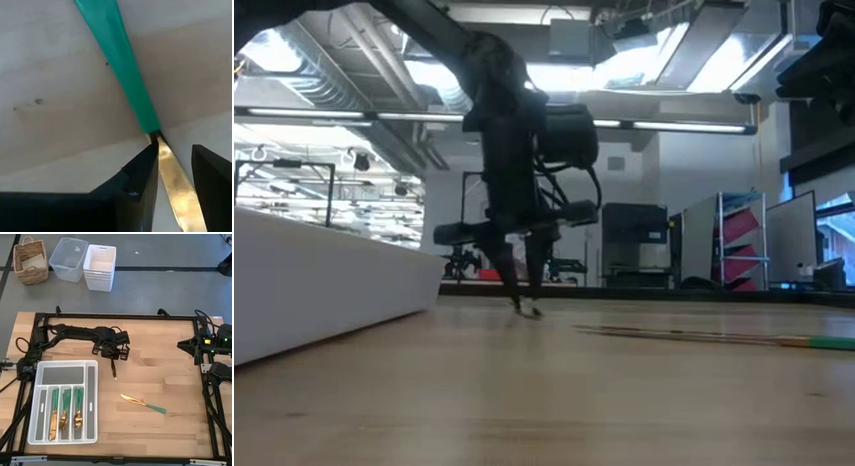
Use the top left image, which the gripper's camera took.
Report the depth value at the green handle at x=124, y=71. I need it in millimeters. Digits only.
99
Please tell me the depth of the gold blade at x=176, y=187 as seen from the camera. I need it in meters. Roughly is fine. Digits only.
0.12
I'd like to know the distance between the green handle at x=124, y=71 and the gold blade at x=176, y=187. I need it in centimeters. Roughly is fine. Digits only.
7
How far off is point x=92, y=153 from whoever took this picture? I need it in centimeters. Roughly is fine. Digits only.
11
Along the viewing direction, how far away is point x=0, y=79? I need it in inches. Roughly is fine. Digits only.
4
